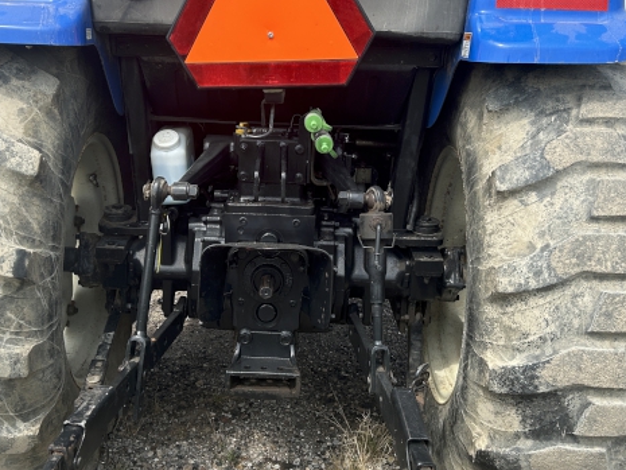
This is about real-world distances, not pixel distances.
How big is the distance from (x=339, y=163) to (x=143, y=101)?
0.63 meters

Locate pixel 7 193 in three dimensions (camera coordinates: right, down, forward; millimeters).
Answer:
(-714, -97, 1777)

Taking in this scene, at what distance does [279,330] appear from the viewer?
2186 mm

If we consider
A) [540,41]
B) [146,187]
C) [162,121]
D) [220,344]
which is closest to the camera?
[540,41]

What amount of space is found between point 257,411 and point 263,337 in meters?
0.88

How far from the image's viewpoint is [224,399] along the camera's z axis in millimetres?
3047

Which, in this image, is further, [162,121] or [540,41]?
[162,121]

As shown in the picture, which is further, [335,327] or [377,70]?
[335,327]

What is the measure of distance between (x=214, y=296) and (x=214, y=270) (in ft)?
0.27

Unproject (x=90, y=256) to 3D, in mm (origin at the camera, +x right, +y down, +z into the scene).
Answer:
(-655, 63, 2253)

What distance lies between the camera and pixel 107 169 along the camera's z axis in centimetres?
273

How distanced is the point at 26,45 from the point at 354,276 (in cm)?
110

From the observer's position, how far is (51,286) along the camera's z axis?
188cm

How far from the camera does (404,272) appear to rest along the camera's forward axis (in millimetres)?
2316

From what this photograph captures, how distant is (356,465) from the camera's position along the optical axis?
2.58 m

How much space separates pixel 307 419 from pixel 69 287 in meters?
1.06

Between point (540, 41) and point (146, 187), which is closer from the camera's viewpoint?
point (540, 41)

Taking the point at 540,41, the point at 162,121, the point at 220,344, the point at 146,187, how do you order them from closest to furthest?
the point at 540,41 → the point at 146,187 → the point at 162,121 → the point at 220,344

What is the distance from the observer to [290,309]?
217 cm

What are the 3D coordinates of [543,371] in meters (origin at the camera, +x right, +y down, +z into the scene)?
(0.50, 0.30, 1.71)

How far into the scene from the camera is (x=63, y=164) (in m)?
1.97

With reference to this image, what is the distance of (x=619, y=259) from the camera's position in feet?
5.65

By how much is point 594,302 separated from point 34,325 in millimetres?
1290
